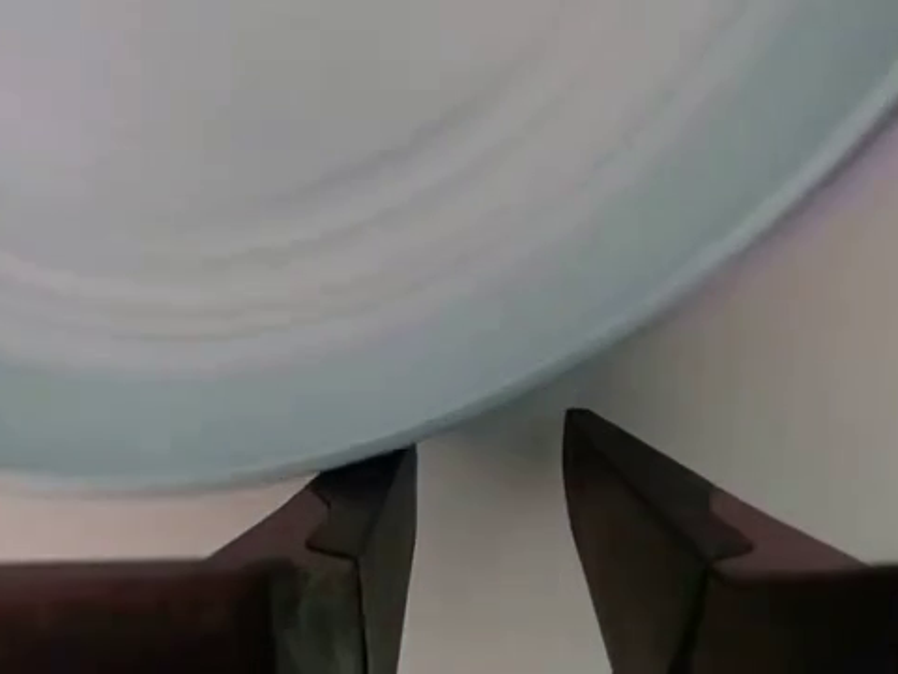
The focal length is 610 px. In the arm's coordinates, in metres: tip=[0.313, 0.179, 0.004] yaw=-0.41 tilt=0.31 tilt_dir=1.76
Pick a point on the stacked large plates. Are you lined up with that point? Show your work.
Stacked large plates: at (401, 435)
Spot straight below the gripper: (505, 422)
Error right in the image: about -0.012 m
Error up in the image: about 0.006 m (as if seen from straight overhead; perspective puts the point's pixel below the landing spot)
Image right, in the arm's axes = (cos(yaw), sin(yaw)) = (cos(-0.41), sin(-0.41)) = (0.917, -0.399)
Image up, in the arm's axes = (-sin(yaw), cos(yaw)) = (0.399, 0.917)
Move = error right * image right + error up * image up = -0.012 * (0.917, -0.399) + 0.006 * (0.399, 0.917) = (-0.009, 0.010) m
Goal = tip + move = (0.313, 0.179) + (-0.009, 0.010) = (0.304, 0.189) m
Distance to move = sqrt((-0.009)^2 + 0.010^2) = 0.013 m
Lined up (within 0.02 m)? 0.013 < 0.02, so yes
